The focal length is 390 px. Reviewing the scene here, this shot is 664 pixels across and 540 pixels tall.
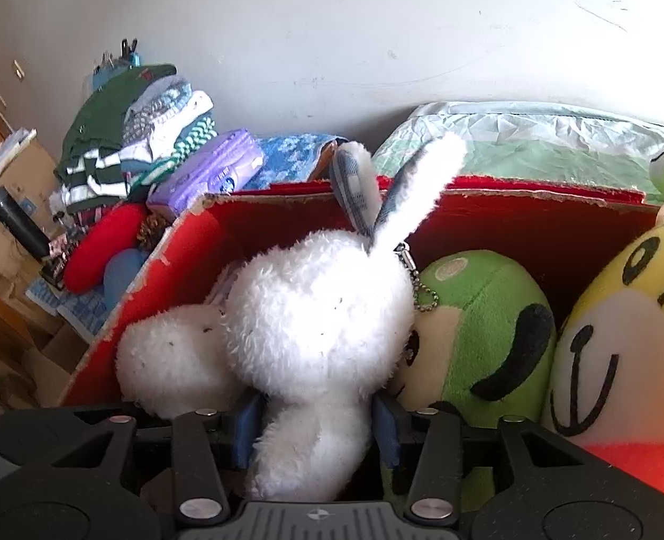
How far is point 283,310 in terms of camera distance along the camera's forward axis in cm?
11.2

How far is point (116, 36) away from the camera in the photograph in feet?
2.242

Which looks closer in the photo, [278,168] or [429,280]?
[429,280]

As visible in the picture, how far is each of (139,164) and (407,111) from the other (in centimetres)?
41.1

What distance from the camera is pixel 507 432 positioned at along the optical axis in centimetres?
7.8

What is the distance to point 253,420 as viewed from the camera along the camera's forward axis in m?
0.107

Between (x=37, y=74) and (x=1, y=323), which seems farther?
(x=1, y=323)

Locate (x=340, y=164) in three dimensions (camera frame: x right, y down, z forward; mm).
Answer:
(3, -38, 138)

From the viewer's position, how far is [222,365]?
15.7cm

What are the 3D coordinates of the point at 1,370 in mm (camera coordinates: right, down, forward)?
(-1740, 497, 1492)

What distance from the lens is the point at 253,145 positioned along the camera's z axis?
51.5cm

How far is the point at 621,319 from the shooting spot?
0.094m

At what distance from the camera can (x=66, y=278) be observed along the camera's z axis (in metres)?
0.471

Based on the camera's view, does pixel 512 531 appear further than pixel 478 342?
No

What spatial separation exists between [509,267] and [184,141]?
57.7 centimetres

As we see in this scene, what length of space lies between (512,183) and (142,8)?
0.789 metres

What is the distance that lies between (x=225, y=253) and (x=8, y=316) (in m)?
2.339
